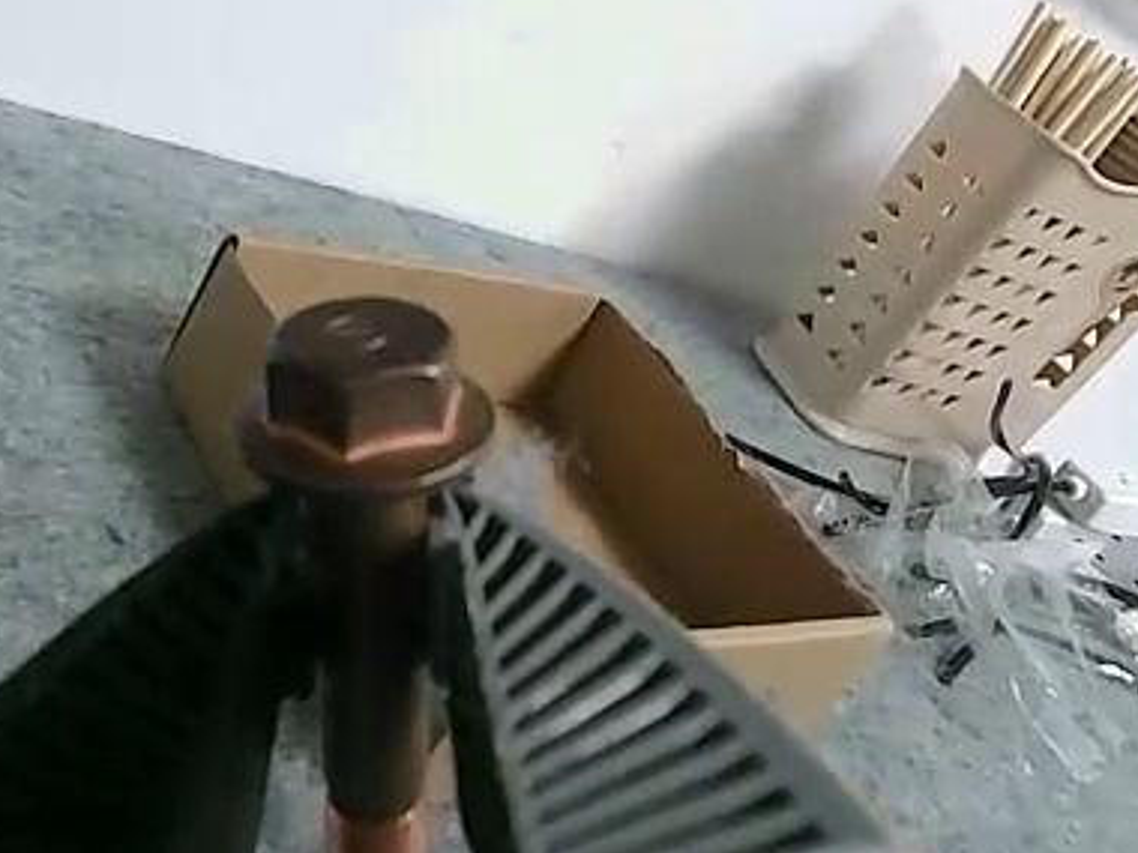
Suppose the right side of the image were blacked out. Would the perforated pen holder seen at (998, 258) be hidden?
Yes
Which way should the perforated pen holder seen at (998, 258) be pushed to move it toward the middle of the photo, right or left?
Left
